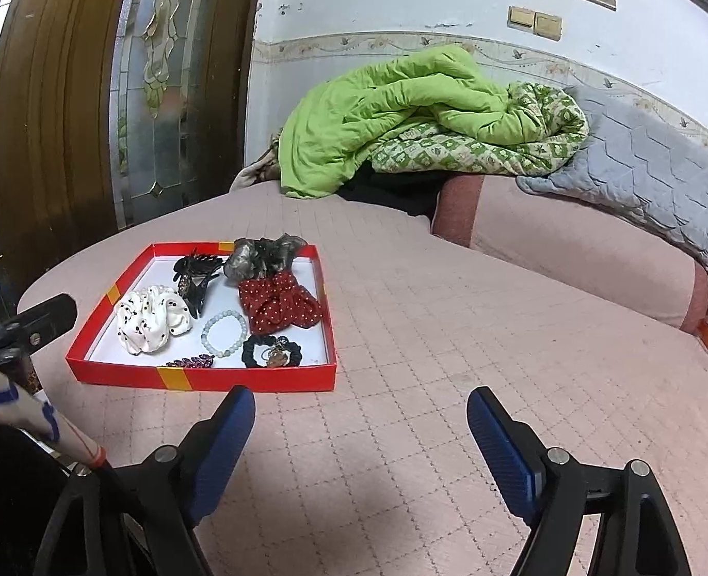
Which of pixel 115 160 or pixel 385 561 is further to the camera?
pixel 115 160

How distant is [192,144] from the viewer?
3.202ft

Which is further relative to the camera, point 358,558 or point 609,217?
point 609,217

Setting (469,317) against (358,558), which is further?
(469,317)

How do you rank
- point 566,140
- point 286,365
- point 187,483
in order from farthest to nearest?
point 566,140 > point 286,365 > point 187,483

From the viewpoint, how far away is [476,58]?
73.4 centimetres

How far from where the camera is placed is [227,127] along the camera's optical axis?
3.539 ft

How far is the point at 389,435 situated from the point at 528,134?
0.692 metres

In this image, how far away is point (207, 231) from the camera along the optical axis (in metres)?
0.562

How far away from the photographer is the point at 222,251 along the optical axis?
44.5cm

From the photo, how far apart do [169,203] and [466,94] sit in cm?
101.6

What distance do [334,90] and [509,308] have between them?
29.91 inches

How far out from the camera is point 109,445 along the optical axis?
0.582ft

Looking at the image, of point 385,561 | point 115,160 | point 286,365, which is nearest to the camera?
point 385,561

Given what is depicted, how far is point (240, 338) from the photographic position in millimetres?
298

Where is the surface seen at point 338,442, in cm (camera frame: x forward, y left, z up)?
(22.1, 1.2, -11.7)

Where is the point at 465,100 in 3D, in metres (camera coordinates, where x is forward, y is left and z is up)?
(0.652, -0.270, 0.466)

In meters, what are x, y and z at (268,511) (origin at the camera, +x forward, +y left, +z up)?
(0.164, 0.057, -0.145)

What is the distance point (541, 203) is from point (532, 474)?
70.6 cm

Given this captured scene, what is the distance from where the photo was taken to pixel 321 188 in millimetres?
767

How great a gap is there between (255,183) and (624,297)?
1.079 m

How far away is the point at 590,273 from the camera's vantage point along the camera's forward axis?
571 millimetres

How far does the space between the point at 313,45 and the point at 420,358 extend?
3.950ft
